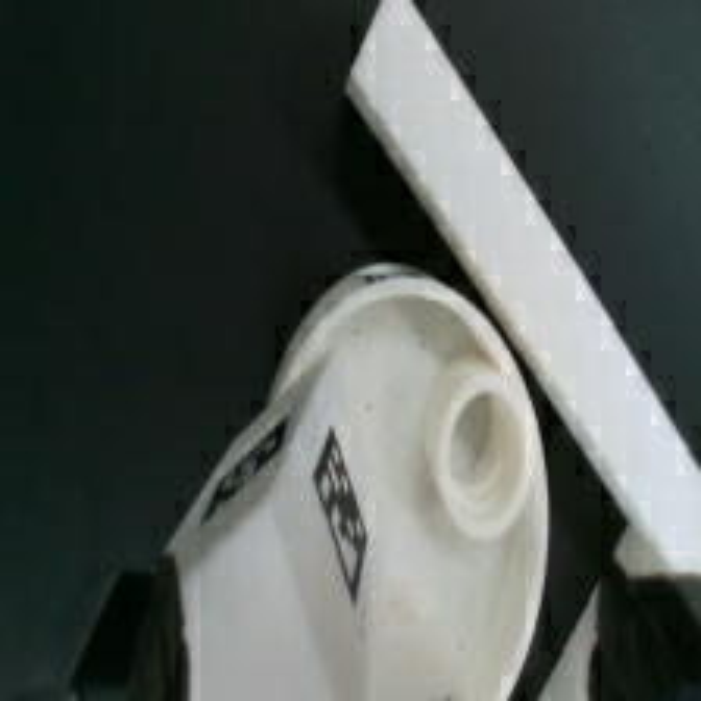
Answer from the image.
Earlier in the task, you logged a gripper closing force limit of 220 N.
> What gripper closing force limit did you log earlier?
The gripper closing force limit I logged was 220 N.
> quick q: the spot seen at (517, 267) under 7 cm from the cam? Return a boolean.
False
> How far off is the spot seen at (477, 439) from whoever took this picture? Give it in cm. Digits only.
19.2
> Estimate depth: the point at (283, 511). Give it in cm. Digits only.
9.2
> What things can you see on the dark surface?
A round white part with a raised ring, a white block with black-and-white markers, a long white bar, part of another white piece
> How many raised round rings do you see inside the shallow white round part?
One
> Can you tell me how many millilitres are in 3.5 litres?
There are 3,500 millilitres in 3.5 litres.
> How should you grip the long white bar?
Across its narrow width, gently
